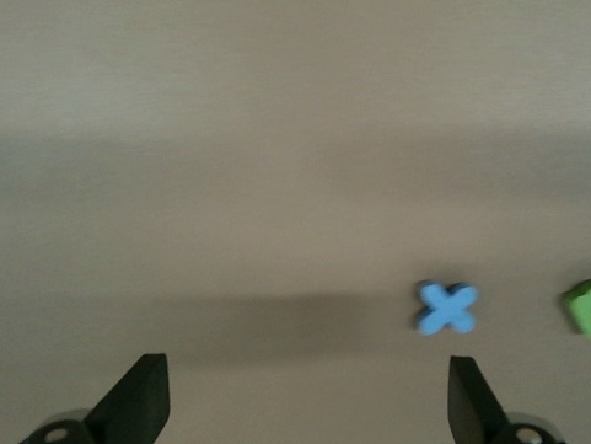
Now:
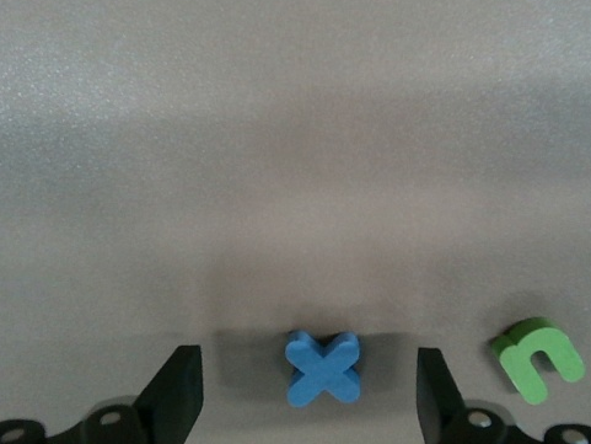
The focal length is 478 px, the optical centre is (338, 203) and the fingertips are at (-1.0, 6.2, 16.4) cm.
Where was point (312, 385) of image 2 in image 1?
[440, 318]
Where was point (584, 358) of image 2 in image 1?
out of view
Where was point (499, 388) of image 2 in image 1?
[567, 330]
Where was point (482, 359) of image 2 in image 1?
[555, 307]
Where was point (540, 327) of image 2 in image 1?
out of view
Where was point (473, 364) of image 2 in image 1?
[547, 311]
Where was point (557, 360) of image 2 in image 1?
out of view
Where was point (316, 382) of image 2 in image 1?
[443, 316]
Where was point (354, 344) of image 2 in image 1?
[470, 290]
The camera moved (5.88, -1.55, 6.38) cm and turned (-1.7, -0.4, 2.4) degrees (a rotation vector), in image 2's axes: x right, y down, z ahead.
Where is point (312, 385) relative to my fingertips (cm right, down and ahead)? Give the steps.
Same point in image 1: (440, 318)
Lens distortion: small
Corrected for the turn = (440, 318) rotated by (1.7, 0.4, -2.4) degrees = (447, 299)
Disparity in x = 447 − 312 = 135 px
Pixels from centre = 447 − 338 = 109 px
Depth = (focal length × move right − pixels from centre × move ahead) / disparity = (478 × 5.88 − 109 × 6.38) / 135 = (2810.64 − 695.42) / 135 = 2115.22 / 135 = 15.7 cm
Right of the camera = (x − centre x) × depth / focal length = (312 − 338) × 15.7 / 478 = -0.9 cm
Down from the camera = (y − centre y) × depth / focal length = (385 − 203) × 15.7 / 478 = 6.0 cm
Offset = (right, down, depth) − fingertips = (-0.9, 6.0, 15.7) − (-1.0, 6.2, 16.4) = (0.1, -0.2, -0.7) cm
Is that point where the fingertips would close? yes
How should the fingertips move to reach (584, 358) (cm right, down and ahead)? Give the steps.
Same point in image 1: out of view, so can't triangulate
Depth ≈ 16.4 cm
Right of the camera = (x − centre x) × depth / focal length = (584 − 338) × 16.4 / 478 = 8.4 cm
Down from the camera = (y − centre y) × depth / focal length = (358 − 203) × 16.4 / 478 = 5.3 cm
Offset = (right, down, depth) − fingertips = (8.4, 5.3, 16.4) − (-1.0, 6.2, 16.4) = (9.4, -0.9, 0.0) cm
Is that point where the fingertips would close? no
